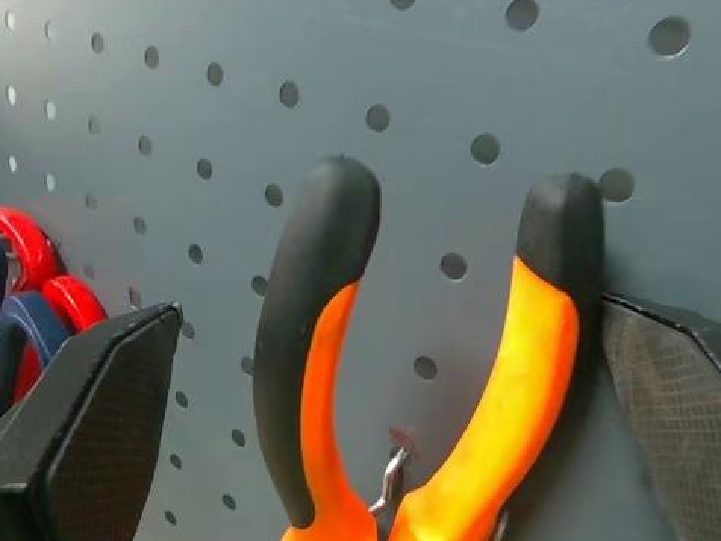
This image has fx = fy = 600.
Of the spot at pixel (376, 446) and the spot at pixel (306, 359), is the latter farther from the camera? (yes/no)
No.

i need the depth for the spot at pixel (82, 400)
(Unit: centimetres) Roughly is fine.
The spot at pixel (82, 400) appears at a camera distance of 7 centimetres.

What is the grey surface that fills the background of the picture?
A perforated pegboard.

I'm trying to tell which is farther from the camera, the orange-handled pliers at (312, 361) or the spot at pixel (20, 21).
When the orange-handled pliers at (312, 361) and the spot at pixel (20, 21) are compared by camera distance, the farther is the spot at pixel (20, 21).

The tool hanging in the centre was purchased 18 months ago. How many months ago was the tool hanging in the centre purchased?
It was purchased 18 months ago.

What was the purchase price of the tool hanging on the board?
The photo cannot show that.

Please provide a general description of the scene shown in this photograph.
A hand tool with orange and black handles hangs with its handles pointing upward against a grey perforated board. Dark gripper fingers are visible at the left and right sides of the view. Red and dark blue curved objects appear at the far left edge.

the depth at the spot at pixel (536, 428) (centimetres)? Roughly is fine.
Seen from the camera, the spot at pixel (536, 428) lies at a depth of 10 centimetres.

